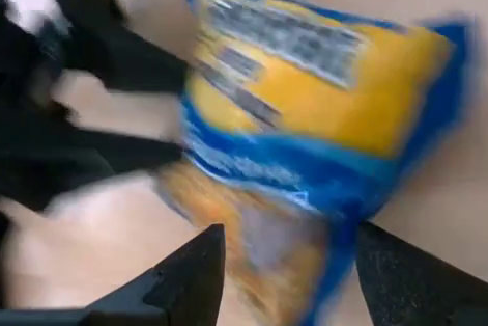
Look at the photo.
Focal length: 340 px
<question>quick one: wrist camera frame, up or down for the fingers to point at the packet
(a) up (b) down</question>
<answer>(a)</answer>
<question>Report the distance the packet lies ahead of the fingertips along the gripper's heading.</question>
<answer>0.8 centimetres.</answer>
